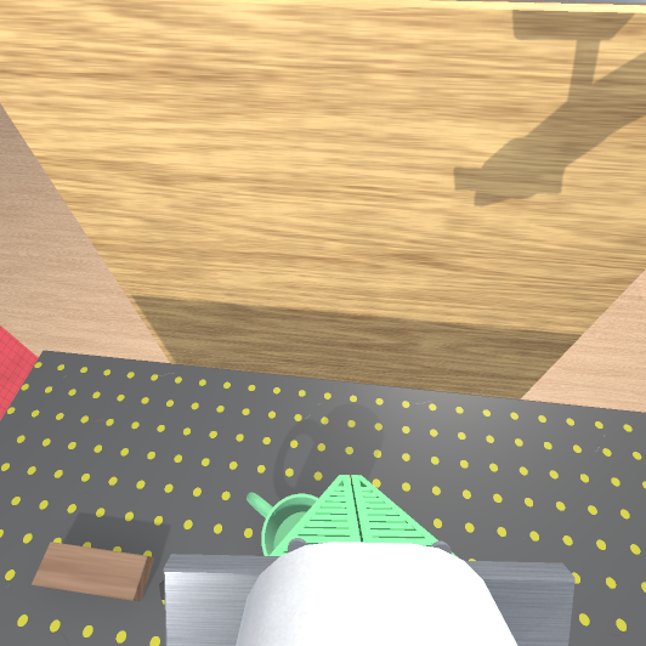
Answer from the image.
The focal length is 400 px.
distance to the spot at (521,294) minus distance to the spot at (370,47)	271 mm.
line length the spot at (261,364) to the block at (94,571)	608 mm.
the block at (94,571) observed depth	405 mm.
the spot at (521,294) distance from the spot at (370,47)	456 mm.
